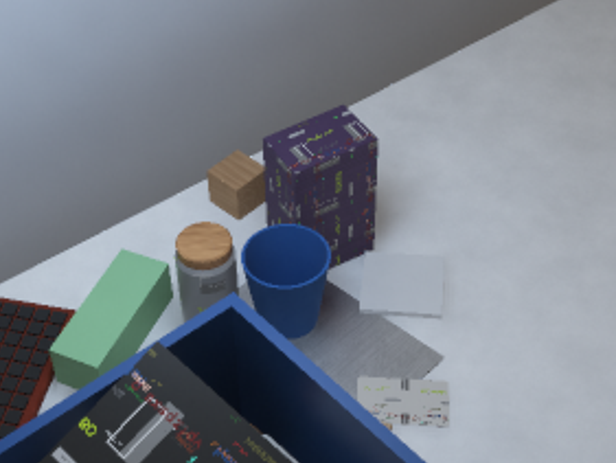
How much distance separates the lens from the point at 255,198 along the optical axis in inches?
54.82

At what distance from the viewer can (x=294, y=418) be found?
3.355ft

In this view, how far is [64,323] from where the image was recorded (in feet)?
4.15

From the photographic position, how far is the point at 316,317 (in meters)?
1.27

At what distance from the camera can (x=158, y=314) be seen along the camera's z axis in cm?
128.5

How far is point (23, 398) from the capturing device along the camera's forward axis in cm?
119.2

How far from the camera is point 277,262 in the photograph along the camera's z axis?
1.28m

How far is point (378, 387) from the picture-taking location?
4.012 ft

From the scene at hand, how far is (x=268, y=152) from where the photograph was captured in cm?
124.4
